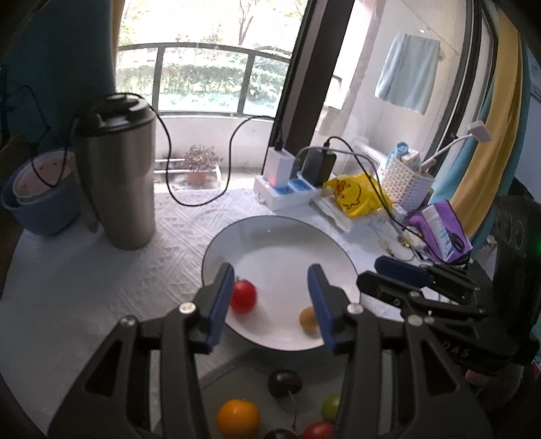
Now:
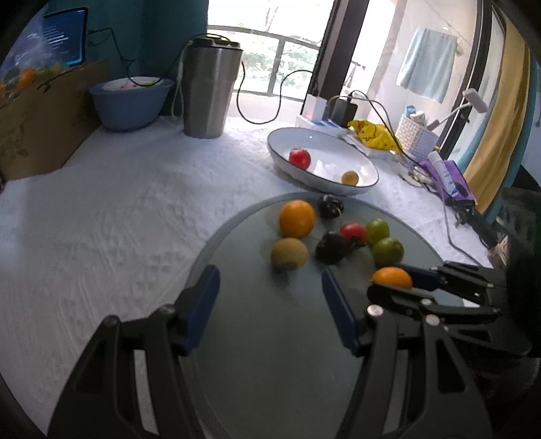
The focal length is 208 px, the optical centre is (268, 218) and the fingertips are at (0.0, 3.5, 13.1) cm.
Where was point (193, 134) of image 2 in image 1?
[116, 244]
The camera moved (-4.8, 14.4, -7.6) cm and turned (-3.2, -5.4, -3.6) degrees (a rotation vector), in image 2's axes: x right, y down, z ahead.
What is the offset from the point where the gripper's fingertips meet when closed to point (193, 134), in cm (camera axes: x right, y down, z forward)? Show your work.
Same point in image 1: (116, 244)
Lens distortion: too large to triangulate
Estimated depth ~ 29.7 cm
Right of the camera ~ -12.1 cm
Down from the camera ~ -13.3 cm
From the fingertips = (right, down, depth) - fingertips = (-12.1, -13.3, 29.7) - (0.0, 3.5, 13.1) = (-12.1, -16.8, 16.6) cm
Is that point where the fingertips would close? no
